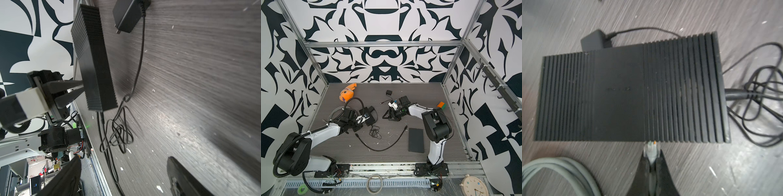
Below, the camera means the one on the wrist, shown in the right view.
In three-dimensional space, how far apart are the switch at (620, 95) and the spot at (556, 37)? A rough figure will do. Use a full sentence.
The Euclidean distance from the switch at (620, 95) to the spot at (556, 37) measures 0.23 m.
Please estimate how far the spot at (574, 155) lies from the spot at (658, 36). A rough figure will do. Use a full sentence.
Taking depth into account, the spot at (574, 155) and the spot at (658, 36) are 0.20 m apart.
What's the depth to the switch at (620, 95)? A rough figure will do. Tell me briefly.
The depth of the switch at (620, 95) is 0.09 m.
For the spot at (556, 37) and the spot at (658, 36), which is farther from the camera? Use a full sentence.
Comparing the spot at (556, 37) with the spot at (658, 36), the object at greater depth is the spot at (556, 37).
Along the viewing direction, how far away is the spot at (682, 58)? A rough figure will do. Use a full sentence.
In camera coordinates, the spot at (682, 58) has a depth of 0.08 m.
